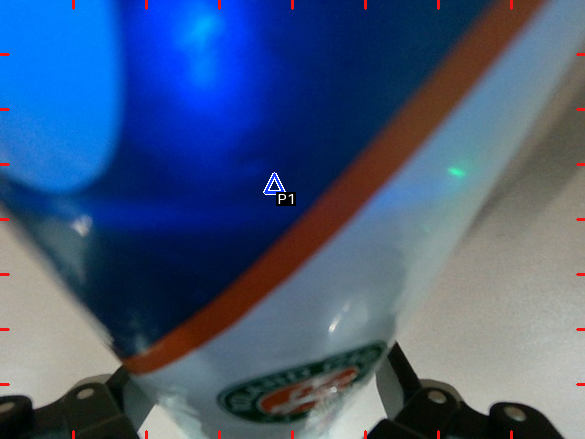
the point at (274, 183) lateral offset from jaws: right: 0.3 cm
